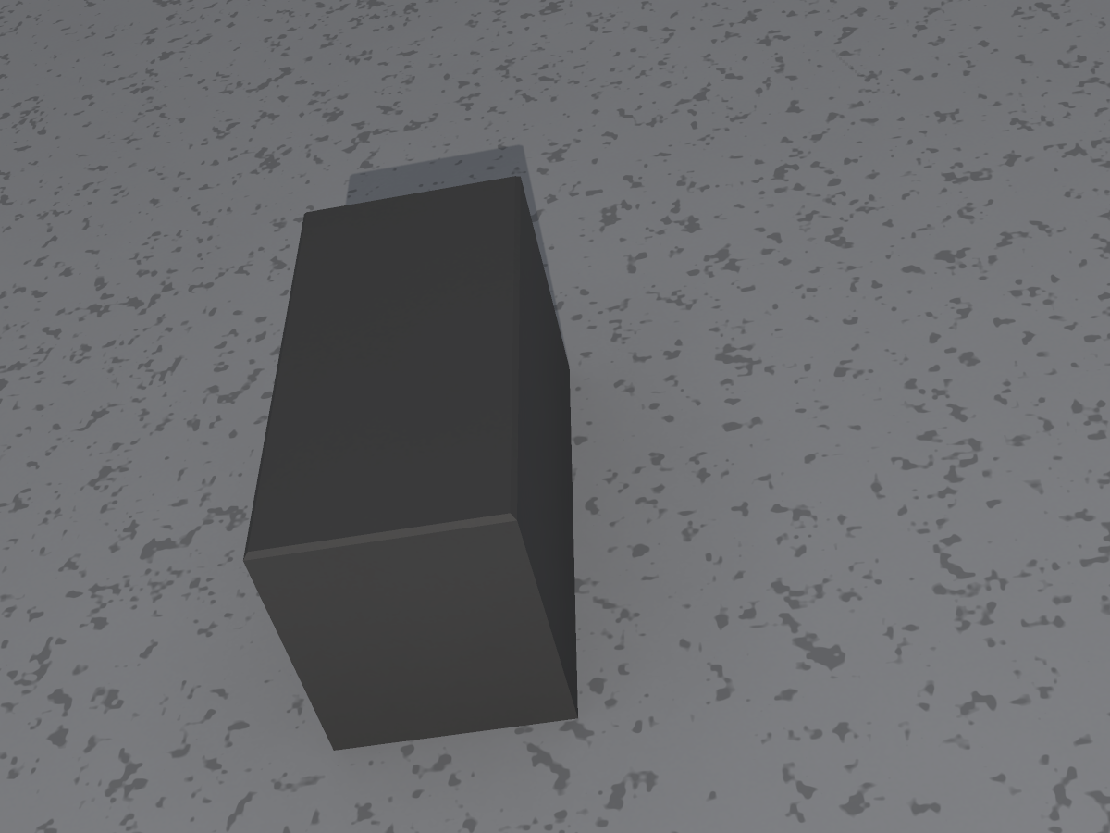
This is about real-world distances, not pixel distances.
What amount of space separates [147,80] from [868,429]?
0.780 ft

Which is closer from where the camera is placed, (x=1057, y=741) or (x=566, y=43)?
(x=1057, y=741)

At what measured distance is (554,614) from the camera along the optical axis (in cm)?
24.7

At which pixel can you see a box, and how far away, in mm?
(421, 472), 235 mm

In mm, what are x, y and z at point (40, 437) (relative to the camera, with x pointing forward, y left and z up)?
(335, 104, -4)

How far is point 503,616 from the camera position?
0.784 feet

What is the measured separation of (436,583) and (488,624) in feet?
0.04

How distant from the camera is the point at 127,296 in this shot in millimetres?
365

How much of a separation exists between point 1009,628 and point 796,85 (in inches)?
6.40

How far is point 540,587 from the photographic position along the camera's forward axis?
9.36 inches

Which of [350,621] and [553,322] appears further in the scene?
[553,322]

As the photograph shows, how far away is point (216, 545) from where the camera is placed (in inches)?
11.85

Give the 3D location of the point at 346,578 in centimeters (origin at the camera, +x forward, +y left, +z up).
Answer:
(23.3, 2.9, -2.3)

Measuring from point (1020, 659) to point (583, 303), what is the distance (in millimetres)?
121

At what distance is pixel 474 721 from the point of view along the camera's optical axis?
0.26 m

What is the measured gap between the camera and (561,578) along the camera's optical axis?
26.1 centimetres

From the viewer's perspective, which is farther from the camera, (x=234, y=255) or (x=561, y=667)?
(x=234, y=255)

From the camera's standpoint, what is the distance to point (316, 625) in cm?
24.0
